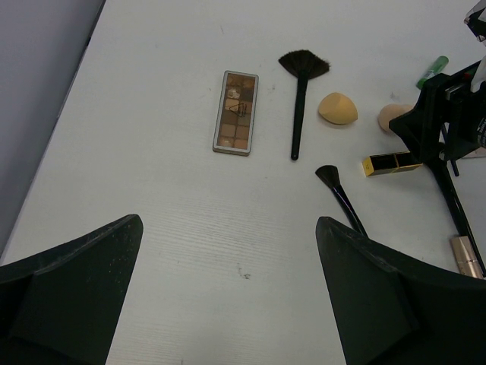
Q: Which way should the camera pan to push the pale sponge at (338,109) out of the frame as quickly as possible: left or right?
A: Left
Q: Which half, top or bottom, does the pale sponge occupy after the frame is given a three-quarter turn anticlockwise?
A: Bottom
